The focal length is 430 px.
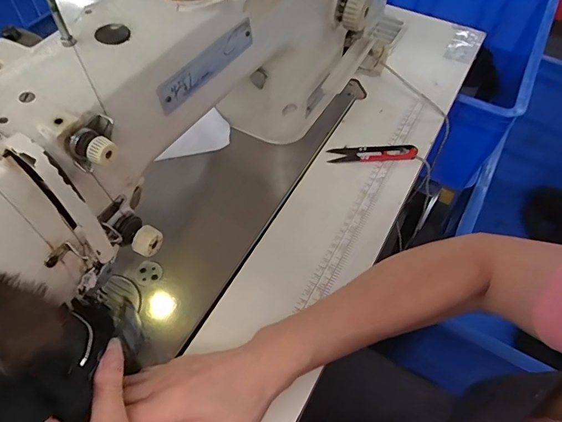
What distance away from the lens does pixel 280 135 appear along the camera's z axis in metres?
0.518

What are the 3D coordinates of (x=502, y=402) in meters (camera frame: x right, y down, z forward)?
(0.159, 0.138, 0.312)

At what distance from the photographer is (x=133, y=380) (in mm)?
331

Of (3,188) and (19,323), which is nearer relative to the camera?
(3,188)

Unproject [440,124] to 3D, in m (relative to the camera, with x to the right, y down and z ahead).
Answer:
(0.199, -0.109, 0.543)

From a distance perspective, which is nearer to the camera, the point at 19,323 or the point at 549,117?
the point at 19,323

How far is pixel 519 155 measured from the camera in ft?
4.183

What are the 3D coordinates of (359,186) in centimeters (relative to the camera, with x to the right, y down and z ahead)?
(8.9, -2.8, 49.2)

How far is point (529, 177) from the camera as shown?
51.72 inches

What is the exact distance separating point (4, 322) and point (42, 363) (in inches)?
1.41

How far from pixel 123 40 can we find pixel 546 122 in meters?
1.256

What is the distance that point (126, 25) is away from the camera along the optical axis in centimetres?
28.2

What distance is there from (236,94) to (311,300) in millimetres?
240

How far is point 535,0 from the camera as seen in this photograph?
0.991 meters

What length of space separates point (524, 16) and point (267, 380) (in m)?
1.071

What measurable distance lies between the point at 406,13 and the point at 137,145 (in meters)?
0.561

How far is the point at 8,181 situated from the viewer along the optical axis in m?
0.220

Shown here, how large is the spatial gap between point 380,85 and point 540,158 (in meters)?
0.923

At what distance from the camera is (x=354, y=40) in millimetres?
539

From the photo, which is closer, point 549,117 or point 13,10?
point 13,10

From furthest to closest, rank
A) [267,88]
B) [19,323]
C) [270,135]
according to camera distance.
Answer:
[270,135] > [267,88] > [19,323]

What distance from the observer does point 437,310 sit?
35.2cm

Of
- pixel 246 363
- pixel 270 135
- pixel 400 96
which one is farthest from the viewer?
pixel 400 96
